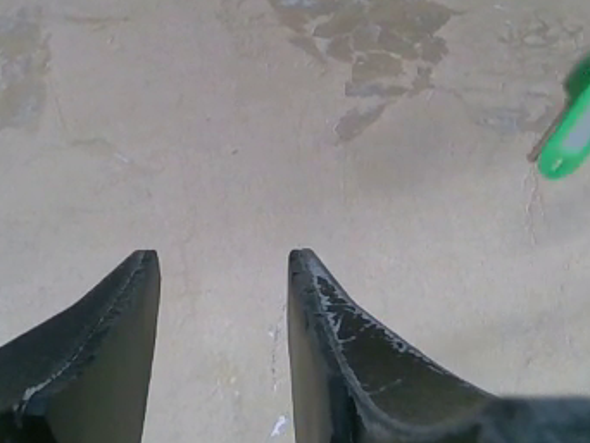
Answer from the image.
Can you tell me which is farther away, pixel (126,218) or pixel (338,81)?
pixel (338,81)
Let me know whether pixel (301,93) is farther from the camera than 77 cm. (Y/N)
N
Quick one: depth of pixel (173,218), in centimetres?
31
